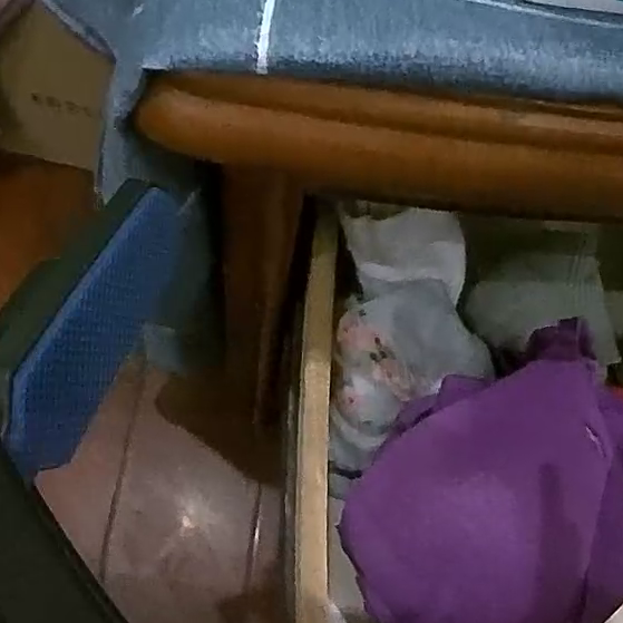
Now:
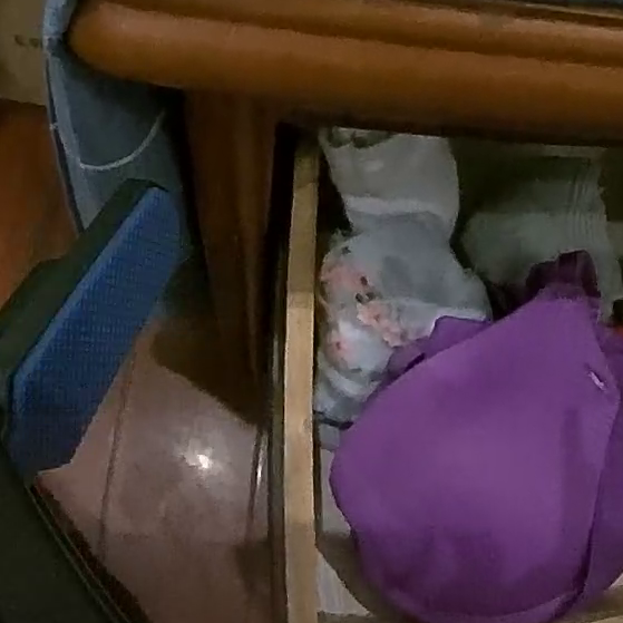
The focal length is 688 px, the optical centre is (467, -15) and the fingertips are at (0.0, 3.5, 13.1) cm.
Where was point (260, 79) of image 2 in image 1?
[302, 160]
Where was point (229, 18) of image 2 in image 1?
[280, 108]
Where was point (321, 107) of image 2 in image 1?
[351, 184]
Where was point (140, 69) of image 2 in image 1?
[201, 148]
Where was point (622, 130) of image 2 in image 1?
[618, 209]
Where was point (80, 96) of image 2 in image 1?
[137, 167]
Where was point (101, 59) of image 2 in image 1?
[165, 138]
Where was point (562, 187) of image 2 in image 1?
[561, 260]
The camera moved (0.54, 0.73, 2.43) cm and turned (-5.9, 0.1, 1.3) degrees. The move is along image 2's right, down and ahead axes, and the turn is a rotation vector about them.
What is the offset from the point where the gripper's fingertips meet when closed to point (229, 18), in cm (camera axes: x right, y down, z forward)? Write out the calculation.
In image 1: (280, 108)
Lens distortion: too large to triangulate
Estimated depth ≈ 13.4 cm
Right of the camera ≈ -4.9 cm
Down from the camera ≈ 0.7 cm
Offset = (right, down, depth) − fingertips = (-4.9, 0.7, 13.4) − (0.0, 3.5, 13.1) = (-4.9, -2.8, 0.3) cm
Is that point where the fingertips would close? no
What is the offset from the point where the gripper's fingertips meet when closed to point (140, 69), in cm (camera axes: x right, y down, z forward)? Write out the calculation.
In image 1: (201, 148)
Lens distortion: too large to triangulate
Estimated depth ≈ 13.4 cm
Right of the camera ≈ -7.0 cm
Down from the camera ≈ 1.8 cm
Offset = (right, down, depth) − fingertips = (-7.0, 1.8, 13.4) − (0.0, 3.5, 13.1) = (-7.0, -1.7, 0.3) cm
Is that point where the fingertips would close? no
